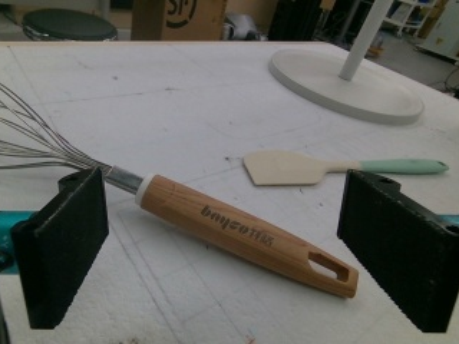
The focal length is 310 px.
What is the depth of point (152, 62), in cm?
36.8
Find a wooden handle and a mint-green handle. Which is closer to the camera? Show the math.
Wooden handle: pixel (211, 220), depth ≈ 15.9 cm
Mint-green handle: pixel (403, 166), depth ≈ 27.1 cm
Depths: 15.9 < 27.1
Answer: wooden handle
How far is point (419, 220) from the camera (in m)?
0.067
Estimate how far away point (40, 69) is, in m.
0.298
